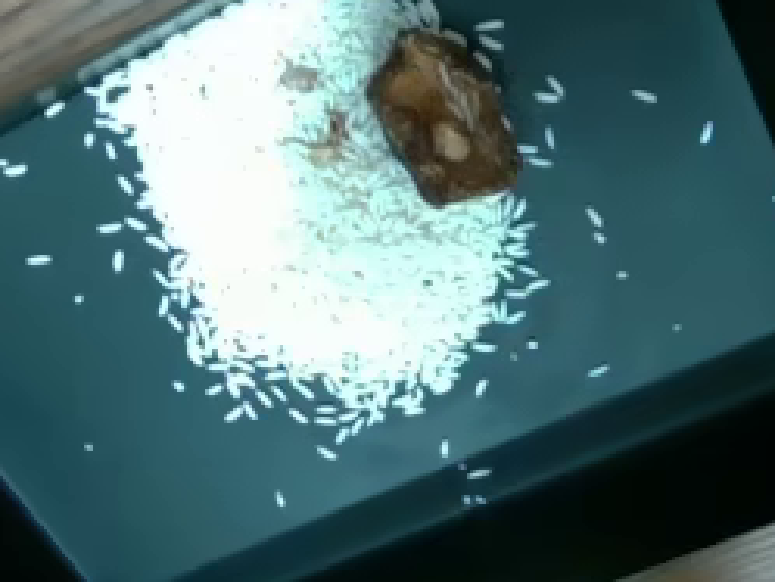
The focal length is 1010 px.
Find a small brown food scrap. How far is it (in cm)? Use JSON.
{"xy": [434, 94], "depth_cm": 24.1}
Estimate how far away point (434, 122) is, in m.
0.241
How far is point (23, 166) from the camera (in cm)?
27.1
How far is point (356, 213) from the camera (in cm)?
27.2
